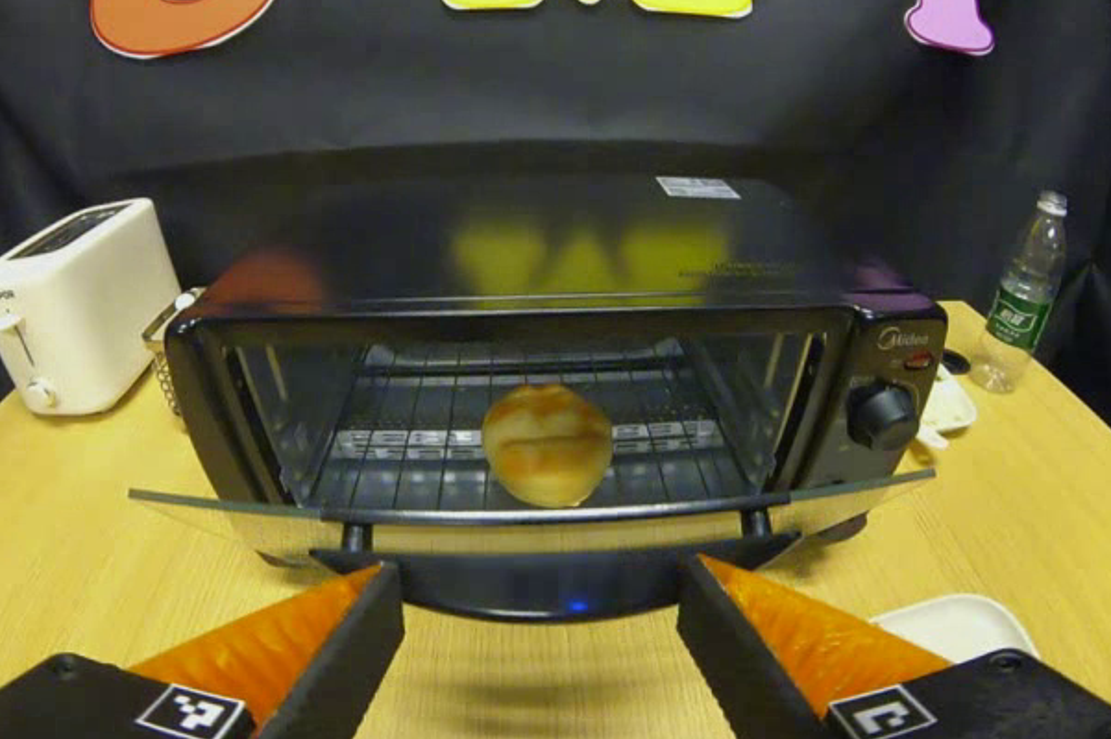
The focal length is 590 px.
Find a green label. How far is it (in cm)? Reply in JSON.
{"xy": [1013, 324], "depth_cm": 41.2}
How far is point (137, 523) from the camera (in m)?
0.318
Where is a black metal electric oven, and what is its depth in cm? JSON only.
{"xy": [653, 292], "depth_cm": 21.9}
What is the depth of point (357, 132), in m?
0.587
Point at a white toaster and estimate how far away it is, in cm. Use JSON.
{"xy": [78, 287], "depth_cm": 37.8}
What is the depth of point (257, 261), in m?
0.256
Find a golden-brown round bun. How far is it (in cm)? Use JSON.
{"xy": [546, 425], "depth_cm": 28.7}
